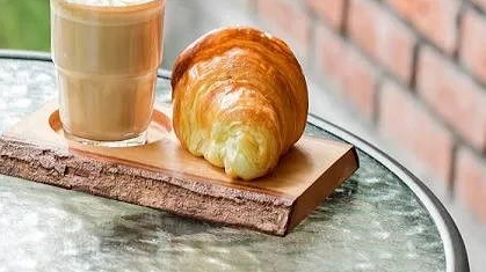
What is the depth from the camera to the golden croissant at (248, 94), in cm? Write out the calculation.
Opposite edges: (239, 26), (239, 180)
Physical size across the line of sight ≈ 10.3 cm
Apparent size = 180 − 26 = 154 px
Focal length ≈ 2980 px
Depth = focal length × physical size / apparent size = 2980 × 10.3 / 154 = 199.3 cm
